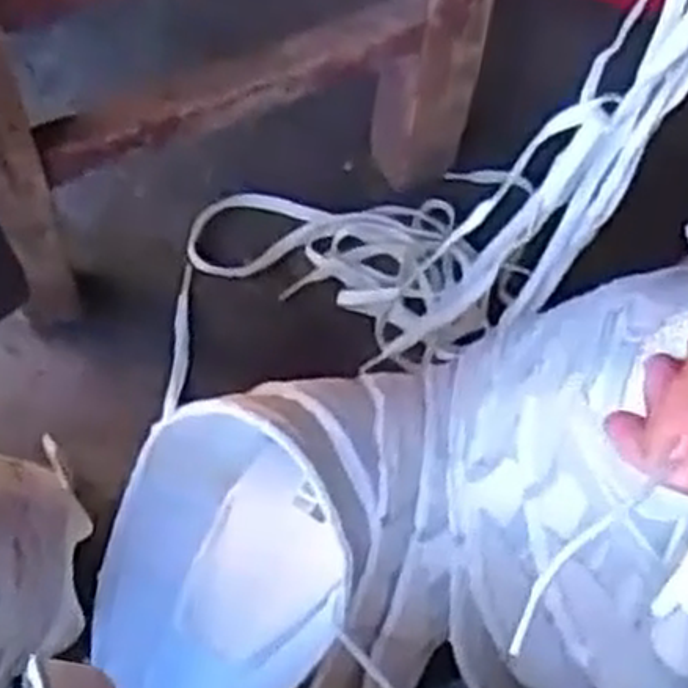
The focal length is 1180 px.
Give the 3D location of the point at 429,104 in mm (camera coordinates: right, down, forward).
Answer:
(51, -144, 732)

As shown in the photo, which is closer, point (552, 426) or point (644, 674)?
point (552, 426)

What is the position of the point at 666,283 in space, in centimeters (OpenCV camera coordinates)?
(13.9, -2.6, 52.1)

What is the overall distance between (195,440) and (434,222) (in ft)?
0.79

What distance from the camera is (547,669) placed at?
62.2 centimetres

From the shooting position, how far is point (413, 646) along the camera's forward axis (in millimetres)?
614

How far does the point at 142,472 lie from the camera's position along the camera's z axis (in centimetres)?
67.0

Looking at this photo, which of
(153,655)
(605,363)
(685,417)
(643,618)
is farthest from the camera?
(153,655)

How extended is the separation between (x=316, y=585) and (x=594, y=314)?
224mm

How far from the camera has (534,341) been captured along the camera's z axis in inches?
22.35

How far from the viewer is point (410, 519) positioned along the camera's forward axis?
1.892 feet

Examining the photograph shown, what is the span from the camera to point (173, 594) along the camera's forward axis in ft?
2.19

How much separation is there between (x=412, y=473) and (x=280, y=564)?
0.12 m

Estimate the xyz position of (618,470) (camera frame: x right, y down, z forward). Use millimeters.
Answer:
(115, 53, 500)

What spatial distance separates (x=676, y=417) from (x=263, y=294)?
0.43 meters

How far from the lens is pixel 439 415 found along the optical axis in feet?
1.96

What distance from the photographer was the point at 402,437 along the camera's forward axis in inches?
23.50

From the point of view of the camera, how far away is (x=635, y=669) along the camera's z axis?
589 mm

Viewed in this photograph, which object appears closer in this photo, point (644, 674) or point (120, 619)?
point (644, 674)

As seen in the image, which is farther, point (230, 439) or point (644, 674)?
point (230, 439)

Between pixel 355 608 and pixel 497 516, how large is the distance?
0.08m

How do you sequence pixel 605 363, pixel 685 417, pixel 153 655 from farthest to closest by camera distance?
pixel 153 655 > pixel 605 363 > pixel 685 417

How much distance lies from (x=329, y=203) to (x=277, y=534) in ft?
0.88
